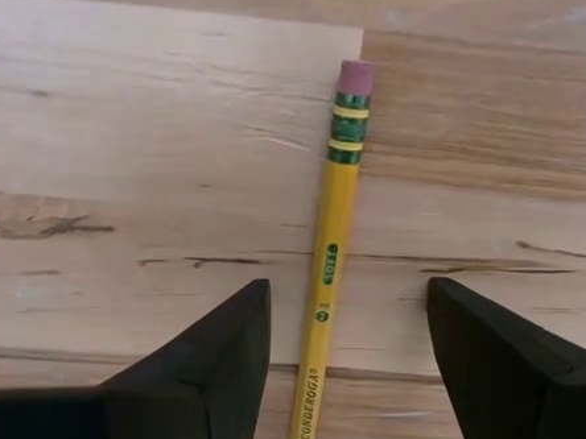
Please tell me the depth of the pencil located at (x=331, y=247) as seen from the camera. Approx. 8.9 cm.
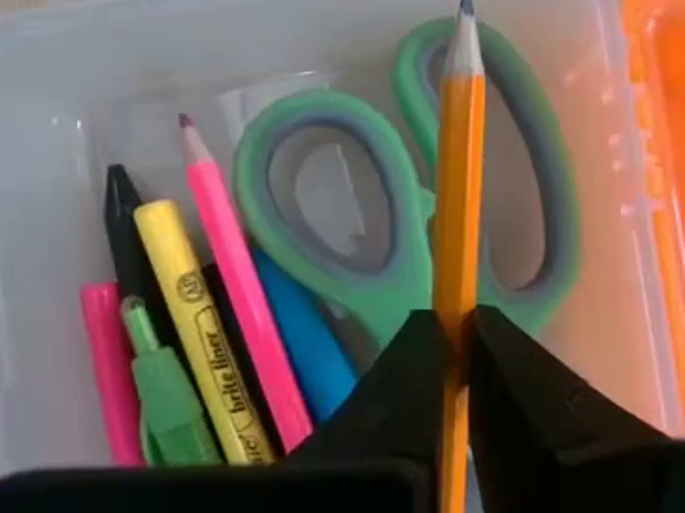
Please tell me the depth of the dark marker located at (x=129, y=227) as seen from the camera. Approx. 14.6 cm.
